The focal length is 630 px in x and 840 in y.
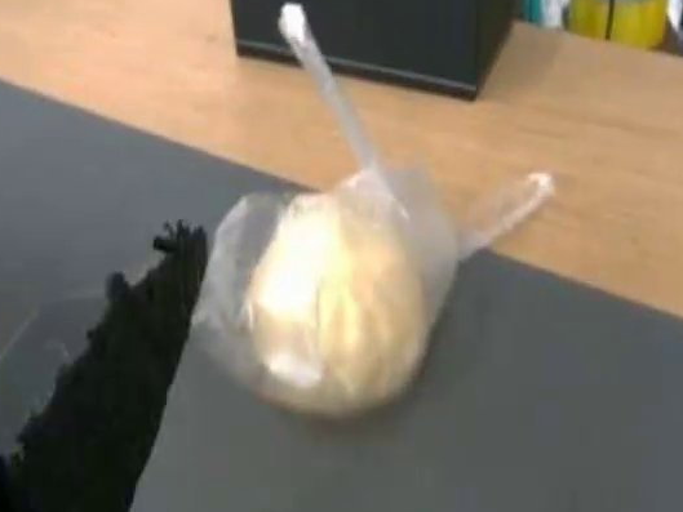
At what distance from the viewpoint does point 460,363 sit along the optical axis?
0.291 meters

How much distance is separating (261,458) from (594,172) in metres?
0.257

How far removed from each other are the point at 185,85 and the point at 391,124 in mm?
173

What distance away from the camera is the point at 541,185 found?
1.238 ft

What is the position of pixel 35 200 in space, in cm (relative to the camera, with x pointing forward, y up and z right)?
(40.8, 2.5, -18.6)

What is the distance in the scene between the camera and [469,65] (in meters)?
0.452

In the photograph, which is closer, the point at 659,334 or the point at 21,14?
the point at 659,334

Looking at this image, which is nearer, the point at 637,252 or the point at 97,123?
the point at 637,252

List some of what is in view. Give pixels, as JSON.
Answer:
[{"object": "small clear bag", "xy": [344, 297]}]

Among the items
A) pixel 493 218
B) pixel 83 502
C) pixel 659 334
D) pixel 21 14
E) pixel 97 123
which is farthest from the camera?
pixel 21 14

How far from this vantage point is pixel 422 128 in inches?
17.45

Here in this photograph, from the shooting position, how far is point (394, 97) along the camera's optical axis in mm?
480

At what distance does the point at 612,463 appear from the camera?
0.247 m

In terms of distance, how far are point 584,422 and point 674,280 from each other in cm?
10.2

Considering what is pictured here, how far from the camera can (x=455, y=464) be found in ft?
0.834

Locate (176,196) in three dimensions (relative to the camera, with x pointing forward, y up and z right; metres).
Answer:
(0.406, 0.028, -0.101)

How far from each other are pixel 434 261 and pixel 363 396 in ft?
0.172

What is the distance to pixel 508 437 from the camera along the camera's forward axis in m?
0.260
